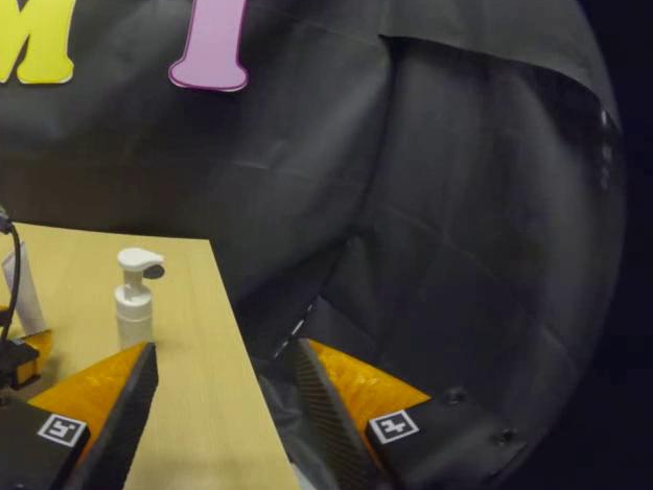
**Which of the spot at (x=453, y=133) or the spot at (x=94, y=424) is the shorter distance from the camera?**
The spot at (x=94, y=424), I think.

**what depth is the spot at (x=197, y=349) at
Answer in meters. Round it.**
0.40 m or so.

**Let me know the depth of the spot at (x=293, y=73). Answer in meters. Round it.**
The camera is 0.64 m from the spot at (x=293, y=73).

